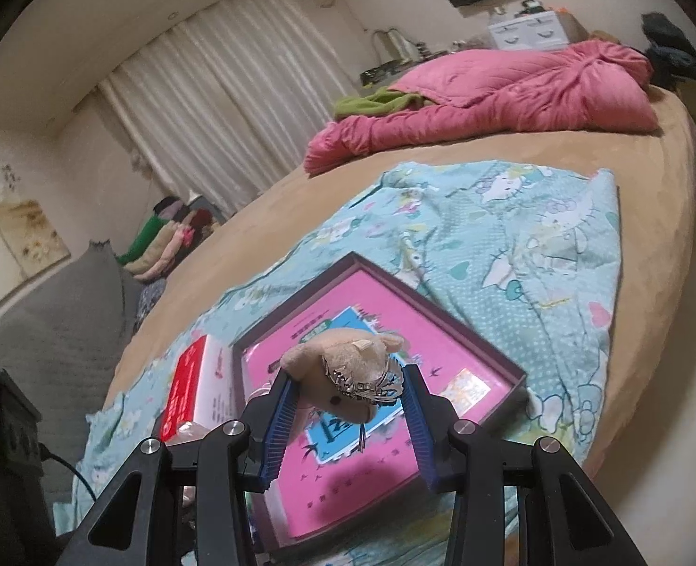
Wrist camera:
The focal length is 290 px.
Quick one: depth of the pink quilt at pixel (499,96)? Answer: I'd estimate 499 mm.
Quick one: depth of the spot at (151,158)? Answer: I'd estimate 2130 mm.
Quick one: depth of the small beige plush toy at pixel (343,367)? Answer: I'd estimate 107 mm.
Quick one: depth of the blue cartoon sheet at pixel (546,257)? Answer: I'd estimate 240 mm.
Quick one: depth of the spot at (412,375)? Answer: I'd estimate 105 mm.
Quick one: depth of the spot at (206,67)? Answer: I'd estimate 2074 mm.
